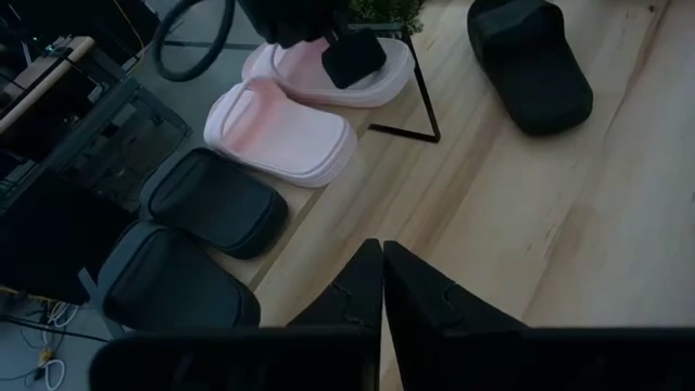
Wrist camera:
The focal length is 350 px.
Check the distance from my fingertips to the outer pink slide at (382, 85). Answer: ~277 mm
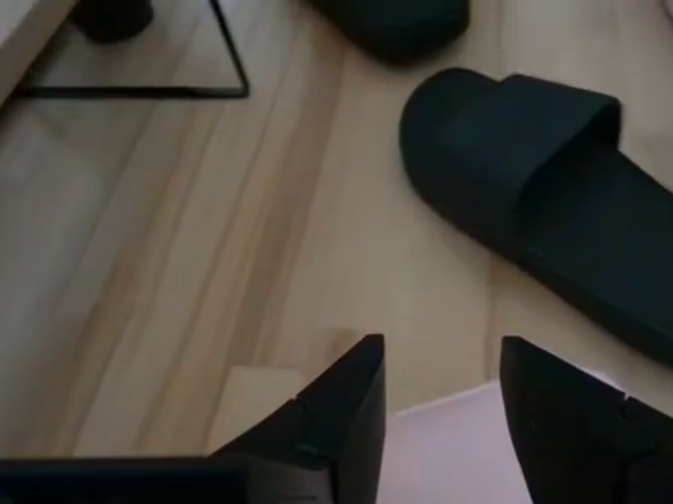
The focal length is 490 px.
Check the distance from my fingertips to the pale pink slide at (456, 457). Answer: ~127 mm
